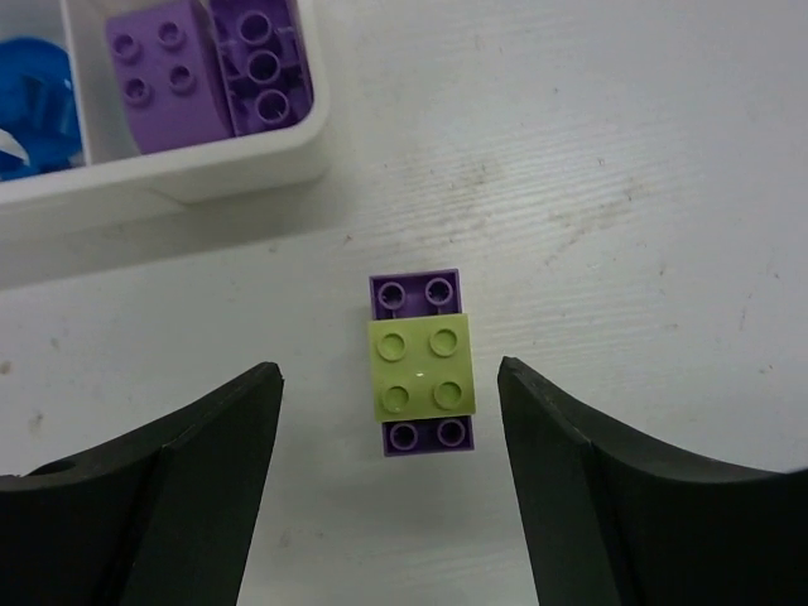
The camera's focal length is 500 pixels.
Question: Sideways move to line up with the lime brick at (419, 354), please. I need it in cm.
Answer: Right 0.9 cm.

Question: Would you say the purple brick at (450, 434) is left or right of the gripper?
A) left
B) right
Answer: B)

Question: Left or right of the claw is the purple lego at (160, 44)?
A) left
B) right
Answer: A)

Question: In gripper-forward terms, how far away is the lime brick at (419, 354) from the tips, in cm?
Answer: 0.6 cm.

Question: Let me know the depth of the purple lego at (160, 44).
A) 11.2 cm
B) 25.7 cm
C) 39.1 cm
D) 16.9 cm
Answer: D)

Question: Please report the distance between the lens and the purple brick at (450, 434).
A) 17.1 cm
B) 11.5 cm
Answer: A)

